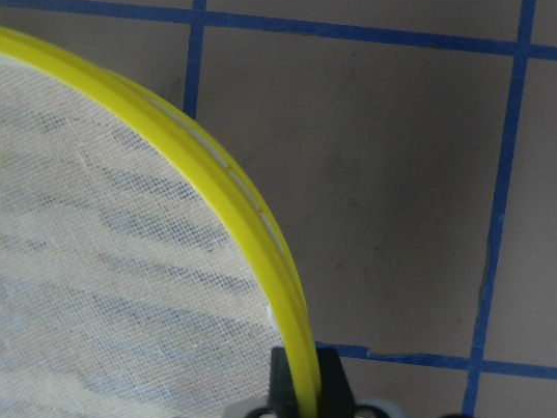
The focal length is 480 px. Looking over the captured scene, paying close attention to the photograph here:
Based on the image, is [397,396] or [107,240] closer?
[107,240]

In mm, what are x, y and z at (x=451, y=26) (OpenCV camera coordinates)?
(124, -131, 341)

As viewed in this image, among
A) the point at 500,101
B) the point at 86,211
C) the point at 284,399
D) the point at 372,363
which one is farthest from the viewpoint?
the point at 372,363

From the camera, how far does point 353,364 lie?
375 millimetres

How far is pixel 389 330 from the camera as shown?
371 millimetres

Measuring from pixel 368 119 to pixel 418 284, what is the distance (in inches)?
5.11

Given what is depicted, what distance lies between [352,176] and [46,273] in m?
0.240

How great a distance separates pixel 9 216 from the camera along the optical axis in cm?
15.9

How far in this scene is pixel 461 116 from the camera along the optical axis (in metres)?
0.349

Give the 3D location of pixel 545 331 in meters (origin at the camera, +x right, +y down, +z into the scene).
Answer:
(0.203, 0.093, 0.369)

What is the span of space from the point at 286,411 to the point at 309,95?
0.267 metres

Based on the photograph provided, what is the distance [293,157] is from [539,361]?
24.6cm

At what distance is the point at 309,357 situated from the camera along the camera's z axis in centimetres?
12.7

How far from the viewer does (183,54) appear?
346 millimetres

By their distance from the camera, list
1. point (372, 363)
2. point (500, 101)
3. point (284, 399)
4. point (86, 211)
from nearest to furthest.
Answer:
point (284, 399)
point (86, 211)
point (500, 101)
point (372, 363)

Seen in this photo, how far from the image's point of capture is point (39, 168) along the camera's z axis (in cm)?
15.4

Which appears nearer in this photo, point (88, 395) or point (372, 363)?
point (88, 395)

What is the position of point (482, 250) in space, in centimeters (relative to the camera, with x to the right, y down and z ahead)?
(15.3, 3.1, 36.2)

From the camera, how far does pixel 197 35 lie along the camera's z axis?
34.4 cm

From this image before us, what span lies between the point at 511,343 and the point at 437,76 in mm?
210

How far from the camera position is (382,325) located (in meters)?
0.371

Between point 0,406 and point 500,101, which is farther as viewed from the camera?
point 500,101

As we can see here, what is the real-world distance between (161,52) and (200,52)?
0.095 ft
